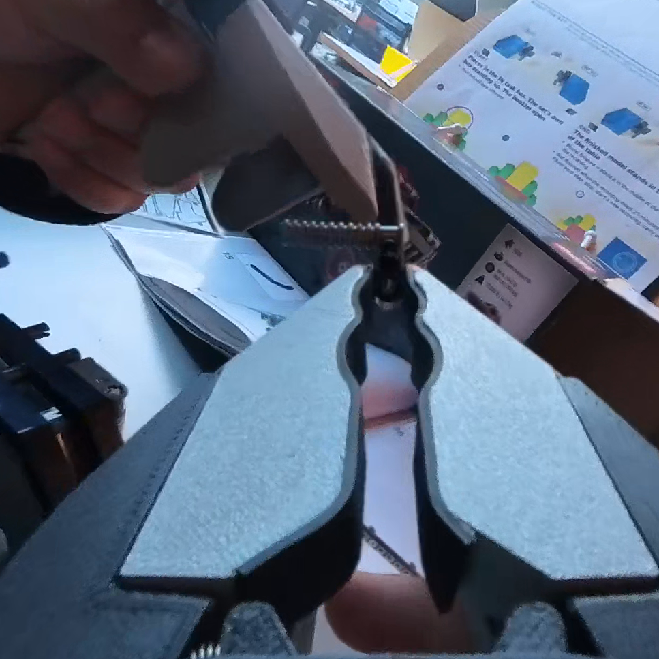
point (x=216, y=263) depth value: 15 in
the stand seen at (x=657, y=108) depth value: 17 in
the partly built dark model seen at (x=20, y=384) depth value: 7 in
point (x=173, y=134) depth value: 7 in
point (x=507, y=56) depth value: 20 in
